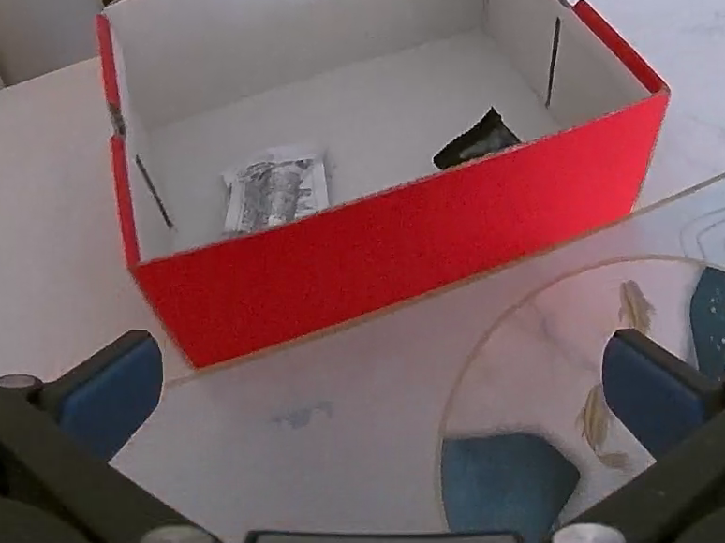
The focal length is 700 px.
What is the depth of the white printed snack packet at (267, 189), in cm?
43.1
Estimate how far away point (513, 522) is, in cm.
30.4
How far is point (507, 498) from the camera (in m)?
0.312
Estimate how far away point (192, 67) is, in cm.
46.7
